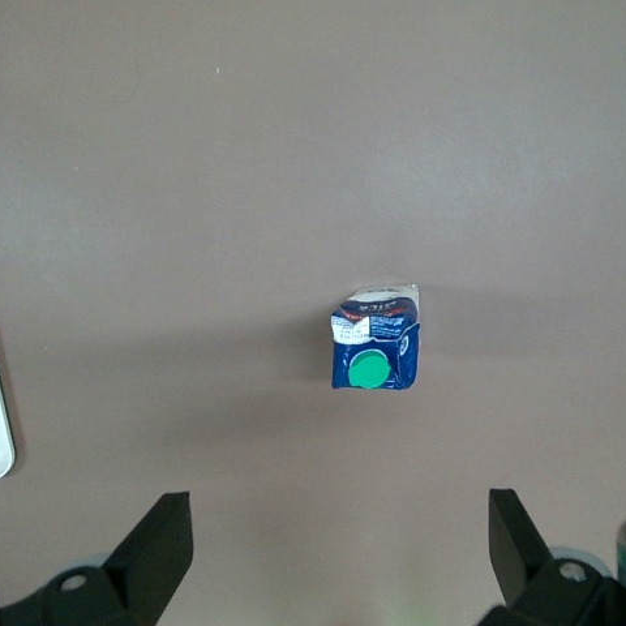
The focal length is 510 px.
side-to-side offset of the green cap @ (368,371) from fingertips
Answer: 0.9 centimetres to the right, roughly.
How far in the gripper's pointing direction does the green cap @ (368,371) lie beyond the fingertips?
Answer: 25.5 centimetres ahead.
